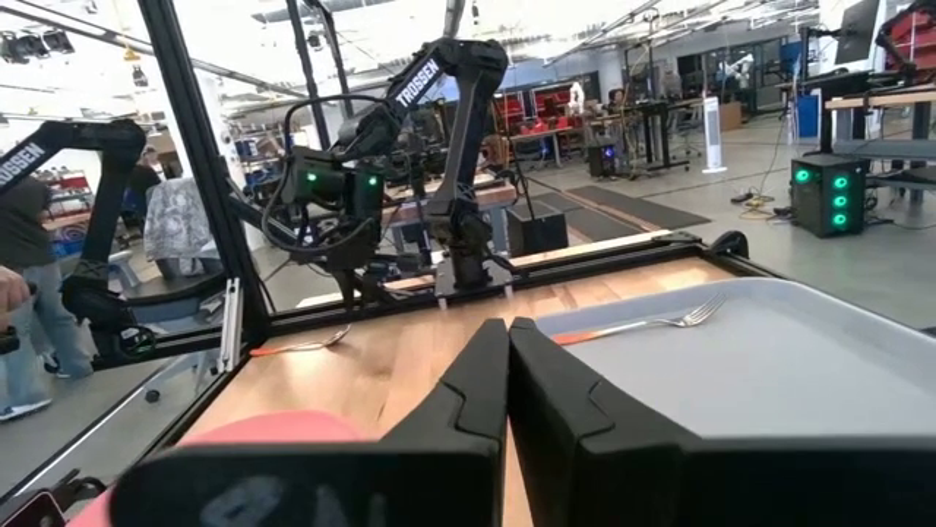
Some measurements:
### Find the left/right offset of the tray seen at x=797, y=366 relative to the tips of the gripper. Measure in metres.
right 0.288

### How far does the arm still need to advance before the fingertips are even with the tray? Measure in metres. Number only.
0.268

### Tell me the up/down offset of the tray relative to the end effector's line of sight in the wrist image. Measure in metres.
down 0.182

